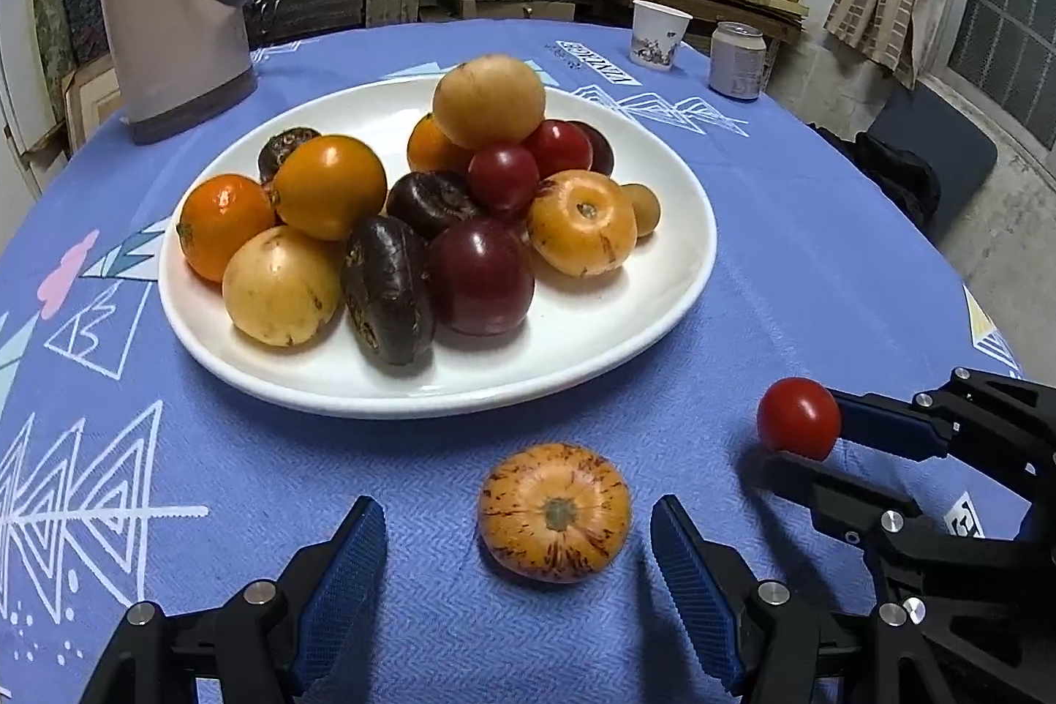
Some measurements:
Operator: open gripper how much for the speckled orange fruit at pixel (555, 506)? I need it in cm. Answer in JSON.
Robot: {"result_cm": 3.9}
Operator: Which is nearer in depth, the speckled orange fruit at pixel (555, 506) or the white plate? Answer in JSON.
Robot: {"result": "speckled orange fruit"}
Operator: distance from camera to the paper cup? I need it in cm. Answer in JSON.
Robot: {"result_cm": 38.0}
